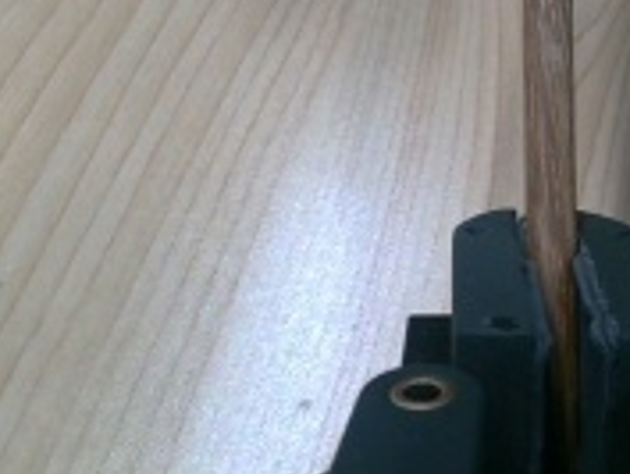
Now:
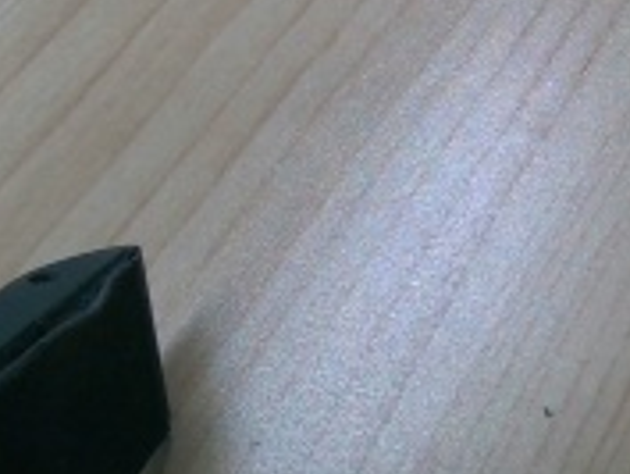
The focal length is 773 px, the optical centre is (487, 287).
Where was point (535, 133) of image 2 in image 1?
[202, 353]
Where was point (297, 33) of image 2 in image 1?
[10, 328]
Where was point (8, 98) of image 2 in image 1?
out of view
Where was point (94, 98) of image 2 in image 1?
out of view
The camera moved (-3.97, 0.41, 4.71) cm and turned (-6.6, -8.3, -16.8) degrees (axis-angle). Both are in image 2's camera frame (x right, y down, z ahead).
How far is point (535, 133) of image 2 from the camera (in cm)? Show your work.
Same point in image 1: (202, 353)
Lens distortion: small
Corrected for the turn = (202, 353) rotated by (6.6, 8.3, 16.8) degrees = (328, 198)
Shift in x = 328 − 535 = -207 px
Pixels from centre = 328 − 487 = -159 px
Depth = (focal length × move right − pixels from centre × move ahead) ÷ shift = (773 × (-3.97) − (-159) × 4.71) ÷ (-207) = (-3068.81 − (-748.89)) ÷ (-207) = -2319.92 ÷ (-207) = 11.2 cm
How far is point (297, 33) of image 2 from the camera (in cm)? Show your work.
Same point in image 1: (10, 328)
Lens distortion: small
Corrected for the turn = (10, 328) rotated by (6.6, 8.3, 16.8) degrees = (168, 125)
Shift in x = 168 − 297 = -129 px
Pixels from centre = 168 − 487 = -319 px
Depth = (focal length × move right − pixels from centre × move ahead) ÷ shift = (773 × (-3.97) − (-319) × 4.71) ÷ (-129) = (-3068.81 − (-1502.49)) ÷ (-129) = -1566.32 ÷ (-129) = 12.1 cm
